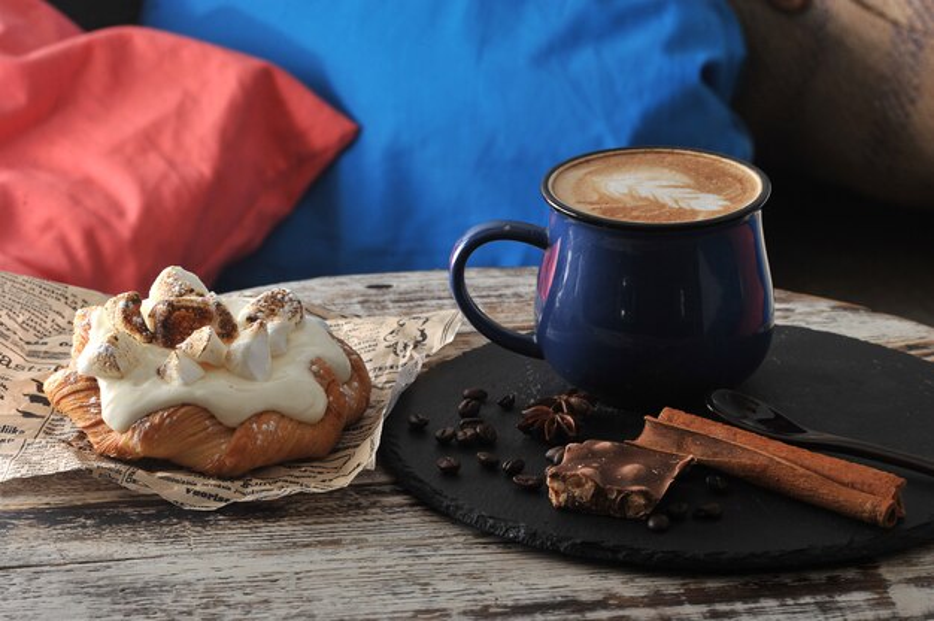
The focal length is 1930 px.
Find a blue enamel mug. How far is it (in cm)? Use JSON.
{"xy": [640, 273], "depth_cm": 65.6}
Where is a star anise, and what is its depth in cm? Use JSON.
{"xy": [557, 415], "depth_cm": 67.3}
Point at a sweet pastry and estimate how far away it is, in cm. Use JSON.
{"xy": [209, 378], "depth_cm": 65.3}
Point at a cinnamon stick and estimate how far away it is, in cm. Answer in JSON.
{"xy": [779, 466], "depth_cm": 62.5}
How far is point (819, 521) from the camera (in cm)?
61.2
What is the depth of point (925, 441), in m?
0.658
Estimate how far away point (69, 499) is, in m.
0.645
